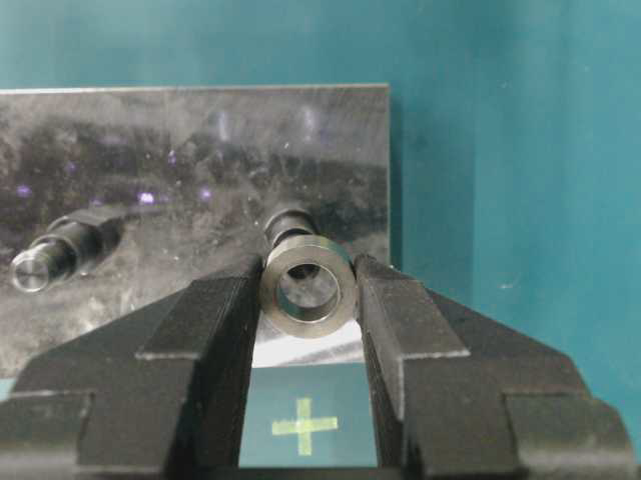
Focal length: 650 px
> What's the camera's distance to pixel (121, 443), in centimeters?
~7.8 centimeters
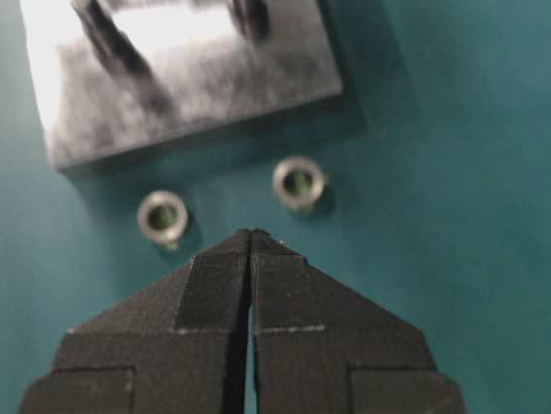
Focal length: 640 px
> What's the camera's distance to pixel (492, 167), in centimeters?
~32.0 centimeters
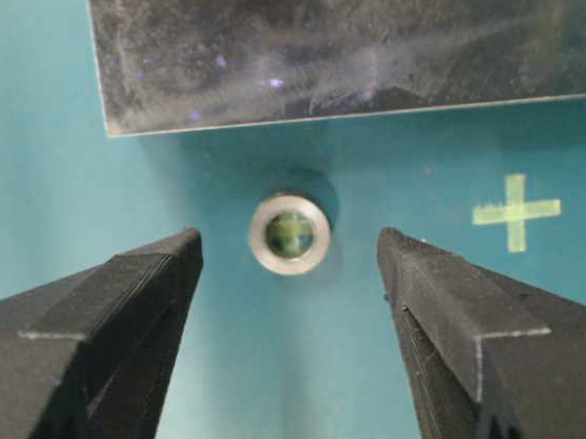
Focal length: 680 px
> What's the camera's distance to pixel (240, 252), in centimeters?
~22.0 centimeters
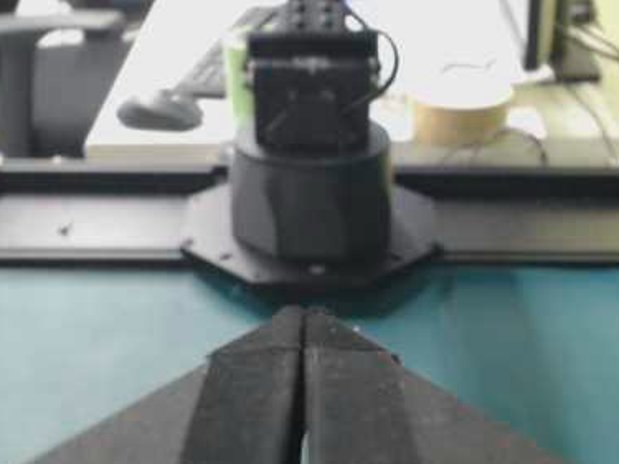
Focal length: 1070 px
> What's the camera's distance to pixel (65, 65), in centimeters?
~193.9 centimeters
